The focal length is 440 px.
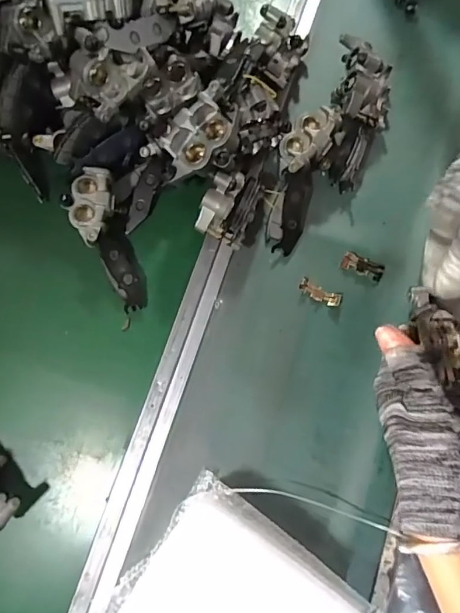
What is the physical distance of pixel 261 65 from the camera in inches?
21.63

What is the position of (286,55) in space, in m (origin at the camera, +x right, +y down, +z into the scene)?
(0.075, -0.331, 0.579)

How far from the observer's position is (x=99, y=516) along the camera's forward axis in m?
0.497

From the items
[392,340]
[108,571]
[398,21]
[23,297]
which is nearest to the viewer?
[392,340]

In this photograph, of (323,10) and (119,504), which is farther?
(323,10)

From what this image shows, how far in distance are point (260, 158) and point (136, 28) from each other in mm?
201

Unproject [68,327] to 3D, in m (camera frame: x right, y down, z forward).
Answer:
(-0.201, 0.026, 0.551)

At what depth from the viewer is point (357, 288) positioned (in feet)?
1.804

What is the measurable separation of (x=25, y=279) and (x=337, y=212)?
402mm

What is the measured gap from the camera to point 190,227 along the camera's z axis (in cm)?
56.8

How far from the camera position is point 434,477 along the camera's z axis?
26.0 centimetres

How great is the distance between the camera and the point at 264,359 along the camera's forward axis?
55.1 centimetres

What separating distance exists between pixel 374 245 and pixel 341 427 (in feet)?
0.745

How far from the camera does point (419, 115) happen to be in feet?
1.956

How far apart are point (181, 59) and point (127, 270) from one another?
0.248 meters

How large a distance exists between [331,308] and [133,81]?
1.111ft

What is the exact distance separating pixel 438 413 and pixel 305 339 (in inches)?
11.25

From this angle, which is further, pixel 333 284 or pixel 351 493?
pixel 333 284

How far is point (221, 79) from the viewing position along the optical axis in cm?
48.4

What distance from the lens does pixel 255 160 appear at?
56.6cm

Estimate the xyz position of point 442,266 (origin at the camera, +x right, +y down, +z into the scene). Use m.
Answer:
(0.124, -0.024, 0.259)

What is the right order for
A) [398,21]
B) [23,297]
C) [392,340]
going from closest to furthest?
[392,340] → [23,297] → [398,21]
